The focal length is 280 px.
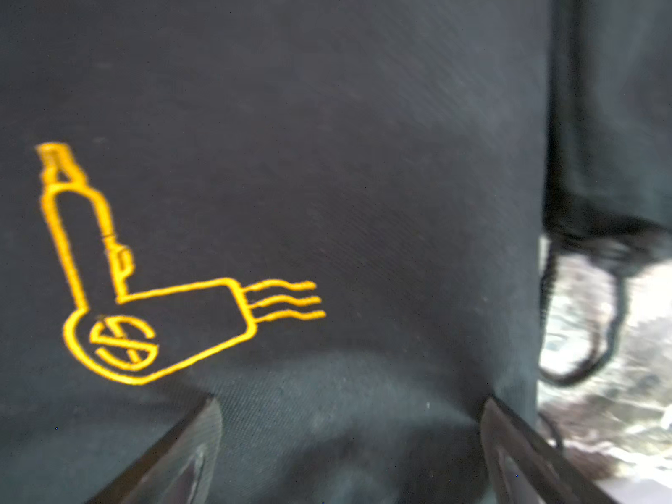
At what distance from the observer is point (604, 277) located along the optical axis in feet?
0.28

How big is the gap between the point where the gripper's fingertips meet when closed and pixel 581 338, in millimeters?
85

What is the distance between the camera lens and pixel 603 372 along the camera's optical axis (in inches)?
4.05

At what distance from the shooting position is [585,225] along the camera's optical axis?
0.247 ft

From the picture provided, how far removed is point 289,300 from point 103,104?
0.198 ft

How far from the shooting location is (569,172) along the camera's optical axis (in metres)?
0.07

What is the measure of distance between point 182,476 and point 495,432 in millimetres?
89

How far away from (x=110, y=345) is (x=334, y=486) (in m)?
0.08

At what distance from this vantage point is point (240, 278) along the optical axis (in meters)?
0.08

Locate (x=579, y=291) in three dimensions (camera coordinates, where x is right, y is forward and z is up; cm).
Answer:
(7.9, 8.8, -1.2)

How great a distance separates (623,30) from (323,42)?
0.222ft

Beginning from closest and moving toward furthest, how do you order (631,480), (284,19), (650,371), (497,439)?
(284,19), (497,439), (650,371), (631,480)

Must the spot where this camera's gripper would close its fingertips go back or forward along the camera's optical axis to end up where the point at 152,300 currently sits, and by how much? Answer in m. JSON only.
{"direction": "back", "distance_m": 0.017}

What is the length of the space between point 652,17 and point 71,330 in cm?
15.9

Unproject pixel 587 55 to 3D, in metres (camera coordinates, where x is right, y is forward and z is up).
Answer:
(0.058, 0.062, 0.042)

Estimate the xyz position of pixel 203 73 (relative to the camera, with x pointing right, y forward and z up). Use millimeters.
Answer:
(-29, 64, 37)

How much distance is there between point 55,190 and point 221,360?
5.6cm

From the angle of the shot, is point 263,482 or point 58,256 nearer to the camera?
point 58,256

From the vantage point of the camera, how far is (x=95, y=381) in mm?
84

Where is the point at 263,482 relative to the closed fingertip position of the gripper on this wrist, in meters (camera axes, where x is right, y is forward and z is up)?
(-0.029, 0.004, -0.024)

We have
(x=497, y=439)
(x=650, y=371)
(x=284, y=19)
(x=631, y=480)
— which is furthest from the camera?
(x=631, y=480)

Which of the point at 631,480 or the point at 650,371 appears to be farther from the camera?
the point at 631,480

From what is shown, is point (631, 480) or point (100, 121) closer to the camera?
point (100, 121)

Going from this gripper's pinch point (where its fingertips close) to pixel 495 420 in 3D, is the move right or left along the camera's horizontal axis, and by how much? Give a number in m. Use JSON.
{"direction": "right", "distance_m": 0.044}

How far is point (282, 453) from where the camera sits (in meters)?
0.10

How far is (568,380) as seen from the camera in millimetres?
103

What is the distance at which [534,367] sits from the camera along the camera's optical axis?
0.297ft
